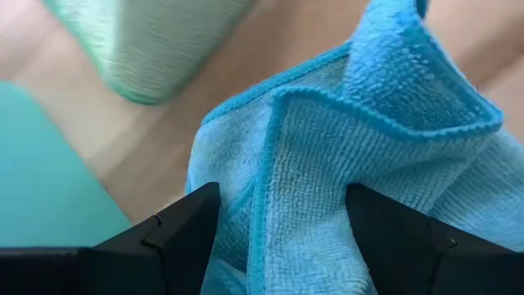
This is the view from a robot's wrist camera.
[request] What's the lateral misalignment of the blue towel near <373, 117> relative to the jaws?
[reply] Estimate: 2.3cm to the right.
